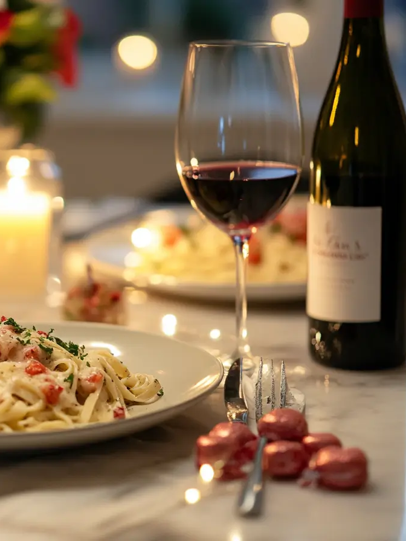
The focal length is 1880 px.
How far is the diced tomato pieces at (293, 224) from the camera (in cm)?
179.0
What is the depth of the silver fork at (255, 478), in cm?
117.4
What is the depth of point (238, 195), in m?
1.383
